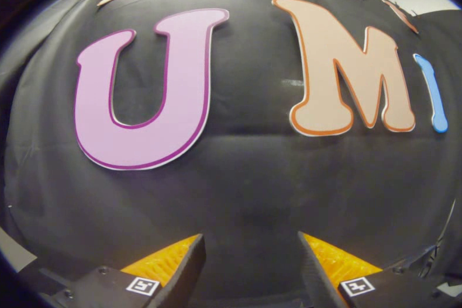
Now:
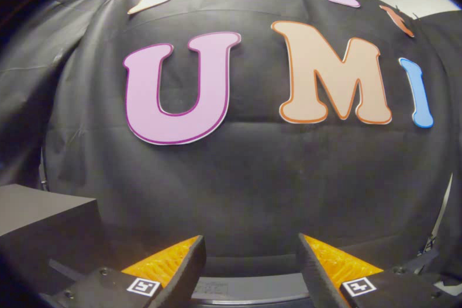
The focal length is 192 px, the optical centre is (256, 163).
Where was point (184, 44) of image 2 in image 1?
[150, 28]
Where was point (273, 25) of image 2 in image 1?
[274, 0]
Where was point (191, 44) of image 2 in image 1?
[159, 26]
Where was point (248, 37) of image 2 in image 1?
[239, 14]
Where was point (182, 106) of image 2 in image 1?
[142, 114]
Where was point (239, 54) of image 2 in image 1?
[226, 35]
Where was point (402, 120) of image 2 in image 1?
[423, 125]
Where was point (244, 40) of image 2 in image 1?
[233, 18]
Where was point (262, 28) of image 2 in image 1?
[258, 7]
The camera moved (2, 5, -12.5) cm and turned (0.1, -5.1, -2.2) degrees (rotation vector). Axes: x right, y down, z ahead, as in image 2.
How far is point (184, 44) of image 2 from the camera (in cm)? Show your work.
In image 1: (150, 28)
Lens distortion: too large to triangulate
Estimated depth: about 34.1 cm
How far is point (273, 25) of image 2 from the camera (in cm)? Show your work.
In image 1: (274, 0)
Lens distortion: too large to triangulate
Estimated depth: about 33.6 cm
